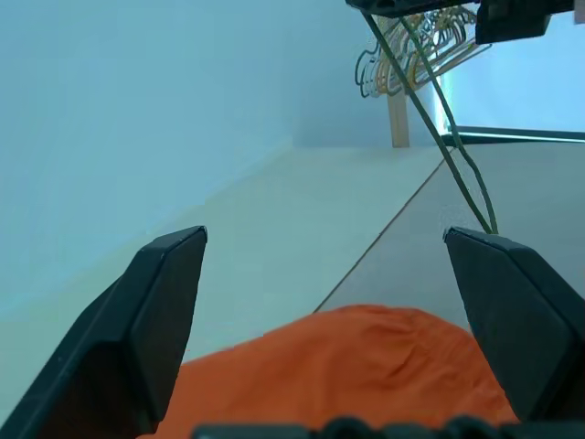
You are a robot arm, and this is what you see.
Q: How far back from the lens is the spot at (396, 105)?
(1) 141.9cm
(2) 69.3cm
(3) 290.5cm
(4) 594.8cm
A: (2) 69.3cm
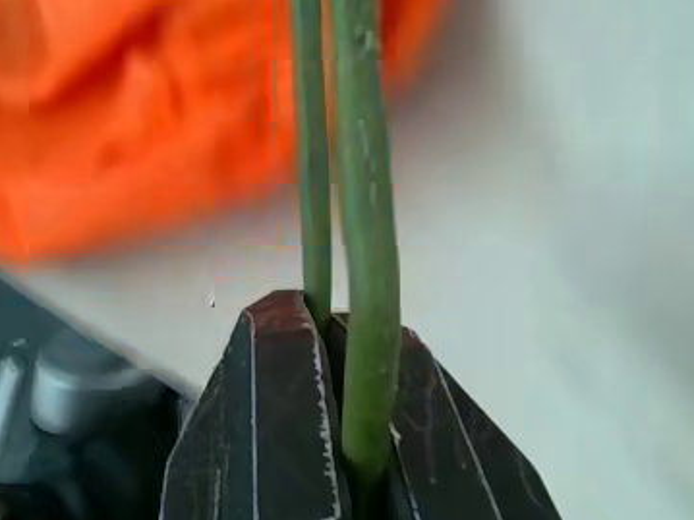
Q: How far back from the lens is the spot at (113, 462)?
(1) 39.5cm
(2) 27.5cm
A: (1) 39.5cm
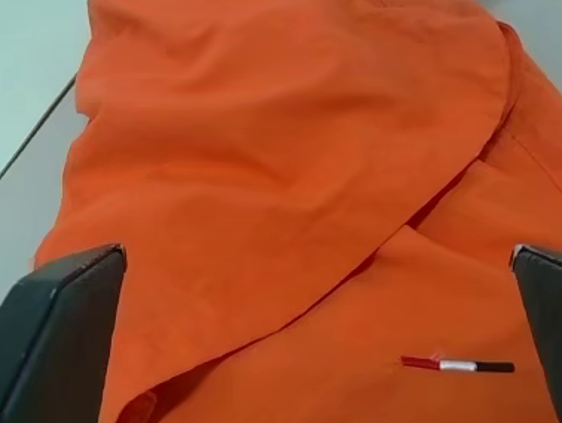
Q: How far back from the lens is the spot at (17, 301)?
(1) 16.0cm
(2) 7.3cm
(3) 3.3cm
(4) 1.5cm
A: (2) 7.3cm
